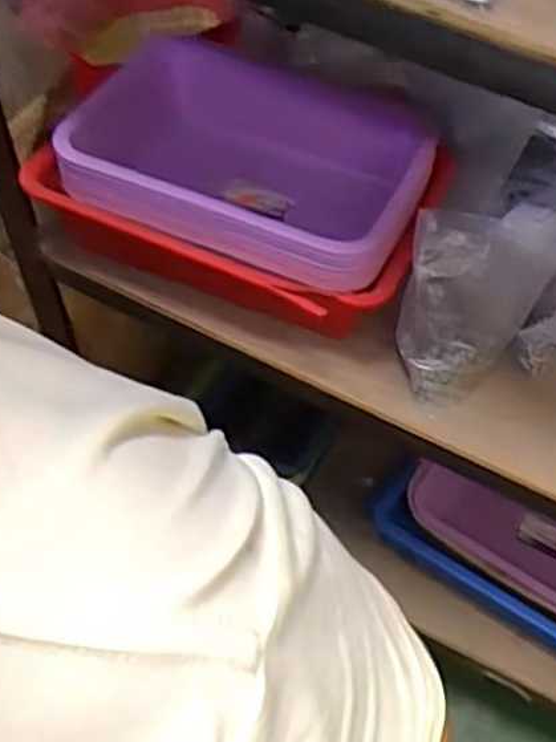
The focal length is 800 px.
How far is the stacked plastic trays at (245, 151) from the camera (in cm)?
76.5
